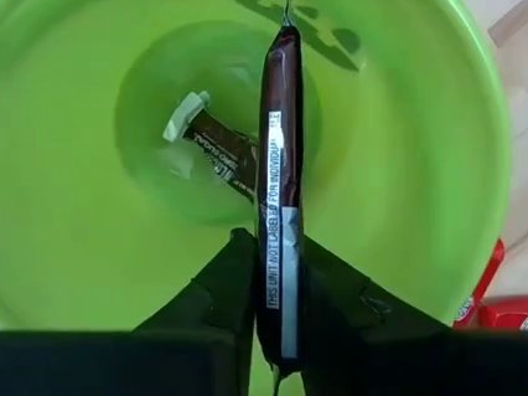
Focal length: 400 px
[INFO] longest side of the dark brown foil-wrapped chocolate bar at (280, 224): 0.069 m
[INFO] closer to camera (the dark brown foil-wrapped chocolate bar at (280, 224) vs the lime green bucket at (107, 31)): the dark brown foil-wrapped chocolate bar
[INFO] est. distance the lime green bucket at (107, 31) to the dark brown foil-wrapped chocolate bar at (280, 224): 0.092 m
